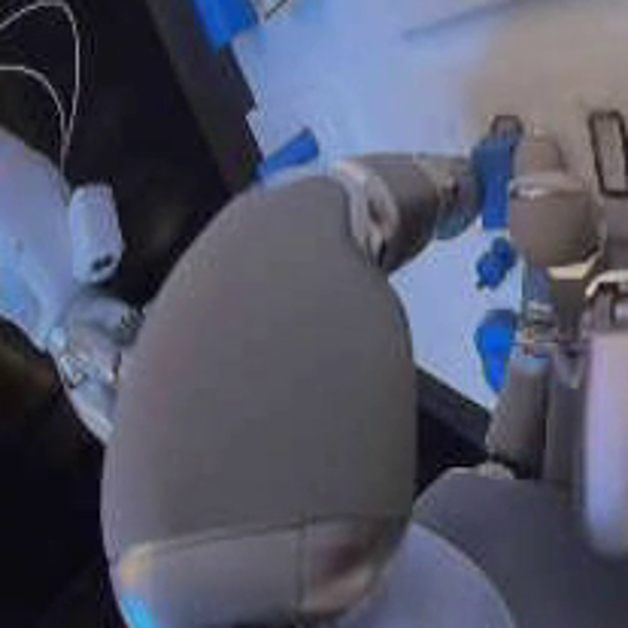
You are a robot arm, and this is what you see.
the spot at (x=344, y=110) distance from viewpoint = 8 inches
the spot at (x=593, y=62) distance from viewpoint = 3 inches
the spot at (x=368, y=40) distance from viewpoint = 6 inches
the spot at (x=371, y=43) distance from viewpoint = 6 inches
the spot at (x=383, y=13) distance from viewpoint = 6 inches
